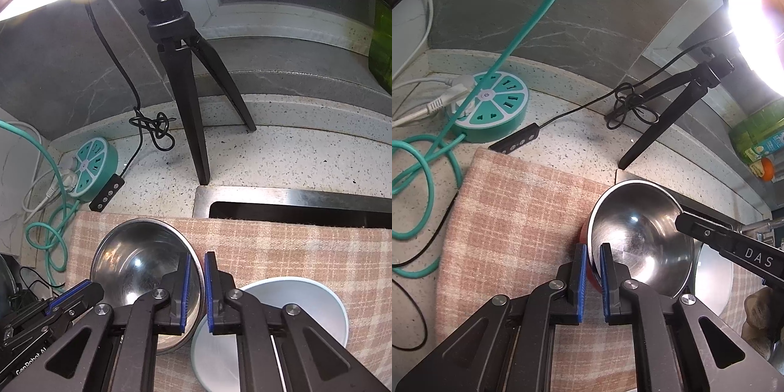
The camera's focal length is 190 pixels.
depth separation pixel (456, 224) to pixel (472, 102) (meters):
0.038
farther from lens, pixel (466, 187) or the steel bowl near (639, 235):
steel bowl near (639, 235)
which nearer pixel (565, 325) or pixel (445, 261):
pixel (445, 261)
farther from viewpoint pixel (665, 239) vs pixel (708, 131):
pixel (708, 131)
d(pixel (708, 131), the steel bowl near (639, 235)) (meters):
0.270
